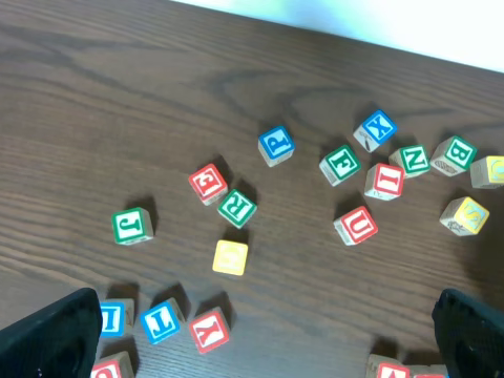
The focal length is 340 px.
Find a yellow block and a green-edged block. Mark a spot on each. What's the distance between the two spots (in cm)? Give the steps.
Yellow block: pixel (231, 251), depth ≈ 33.5 cm
Green-edged block: pixel (237, 208), depth ≈ 34.3 cm
Difference across the image ≈ 4.2 cm
Depth difference = 34.3 - 33.5 = 0.8 cm
Distance = √(difference across the image² + depth difference²) = √(4.2² + 0.8²) = 4.3 cm
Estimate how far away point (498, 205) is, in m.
0.390
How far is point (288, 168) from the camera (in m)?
0.386
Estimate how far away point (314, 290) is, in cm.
36.1
